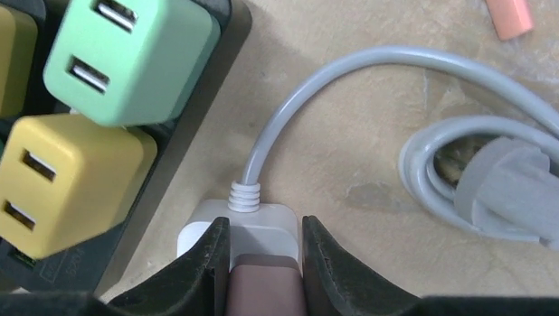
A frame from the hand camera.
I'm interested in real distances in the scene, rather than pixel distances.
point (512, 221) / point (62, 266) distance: 17.9 centimeters
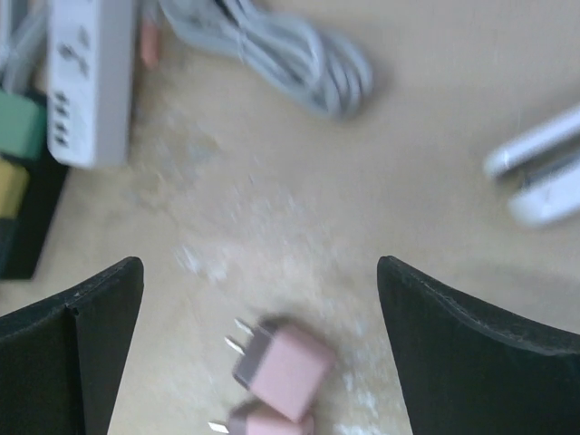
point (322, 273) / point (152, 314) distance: 13.0 centimeters
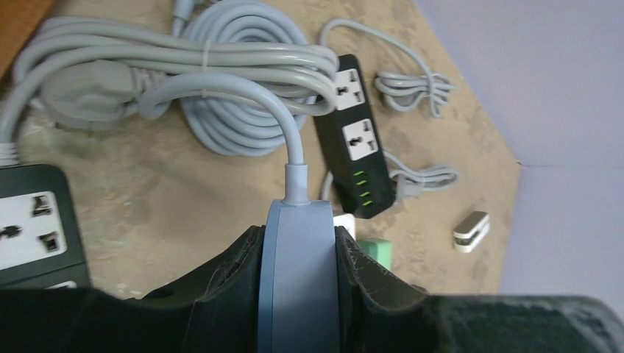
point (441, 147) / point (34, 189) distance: 49.4 centimeters
